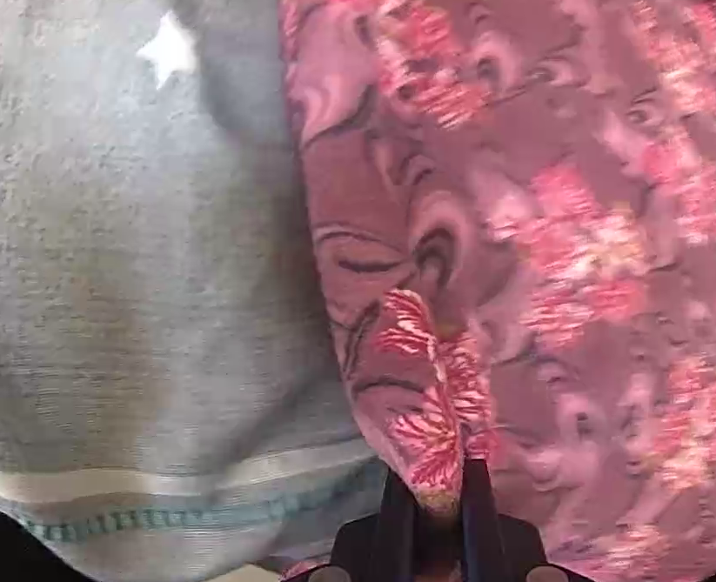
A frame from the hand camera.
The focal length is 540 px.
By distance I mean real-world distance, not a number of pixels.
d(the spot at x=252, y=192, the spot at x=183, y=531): 3 inches
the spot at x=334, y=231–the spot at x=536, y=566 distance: 3 inches
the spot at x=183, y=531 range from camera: 4 inches
